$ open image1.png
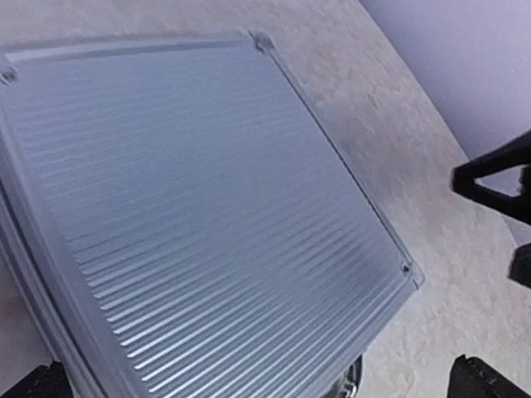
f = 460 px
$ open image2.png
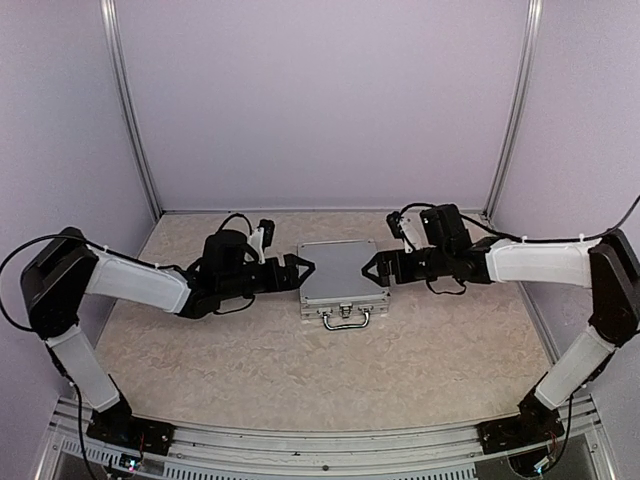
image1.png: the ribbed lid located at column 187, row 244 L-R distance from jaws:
Left 0.028 m.
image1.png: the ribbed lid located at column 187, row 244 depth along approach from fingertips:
0.094 m.
